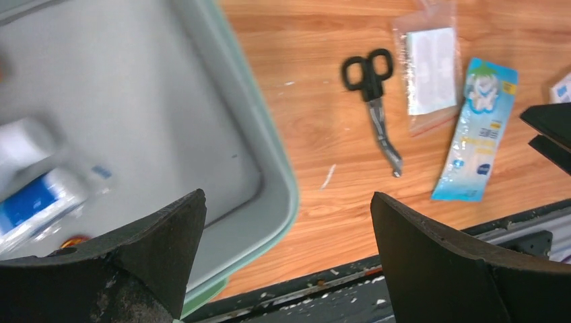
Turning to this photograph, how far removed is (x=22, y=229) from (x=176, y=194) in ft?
0.338

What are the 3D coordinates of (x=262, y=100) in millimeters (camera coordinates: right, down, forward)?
(-18, -42, 191)

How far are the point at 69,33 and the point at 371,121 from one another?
275 mm

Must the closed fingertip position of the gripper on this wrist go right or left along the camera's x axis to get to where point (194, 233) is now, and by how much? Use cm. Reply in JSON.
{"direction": "left", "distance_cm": 4.3}

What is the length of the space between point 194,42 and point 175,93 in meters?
0.044

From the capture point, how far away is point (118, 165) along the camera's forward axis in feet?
0.771

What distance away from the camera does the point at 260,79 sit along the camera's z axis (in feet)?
0.879

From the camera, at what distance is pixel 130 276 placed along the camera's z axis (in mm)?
79

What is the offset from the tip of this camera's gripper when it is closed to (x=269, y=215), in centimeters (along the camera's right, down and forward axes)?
(-1.6, 2.4, 8.7)

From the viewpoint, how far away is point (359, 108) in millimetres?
309

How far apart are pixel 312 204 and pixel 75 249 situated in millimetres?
251

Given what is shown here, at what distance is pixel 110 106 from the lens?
0.738ft

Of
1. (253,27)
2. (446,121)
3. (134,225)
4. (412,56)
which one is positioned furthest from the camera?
(446,121)

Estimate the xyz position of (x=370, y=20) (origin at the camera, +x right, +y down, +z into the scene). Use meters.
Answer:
(0.081, -0.146, 0.293)

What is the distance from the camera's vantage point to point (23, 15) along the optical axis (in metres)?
0.198

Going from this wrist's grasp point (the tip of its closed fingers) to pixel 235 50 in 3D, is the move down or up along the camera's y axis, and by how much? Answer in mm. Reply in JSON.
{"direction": "up", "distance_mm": 88}

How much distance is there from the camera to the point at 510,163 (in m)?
0.409

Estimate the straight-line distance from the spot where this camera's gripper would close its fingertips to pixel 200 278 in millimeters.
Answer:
103

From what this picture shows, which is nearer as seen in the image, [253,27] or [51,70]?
[51,70]

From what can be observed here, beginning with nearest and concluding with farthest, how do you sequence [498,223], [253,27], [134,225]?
1. [134,225]
2. [253,27]
3. [498,223]

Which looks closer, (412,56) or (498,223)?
(412,56)

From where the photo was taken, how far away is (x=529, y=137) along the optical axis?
16.21 inches

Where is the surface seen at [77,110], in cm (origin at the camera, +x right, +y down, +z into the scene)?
(-16.2, -4.1, 21.8)

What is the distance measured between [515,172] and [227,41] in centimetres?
44.4

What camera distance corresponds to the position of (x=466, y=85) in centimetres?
34.0

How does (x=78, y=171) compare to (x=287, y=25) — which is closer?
(x=78, y=171)

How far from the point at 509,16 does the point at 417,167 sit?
218mm
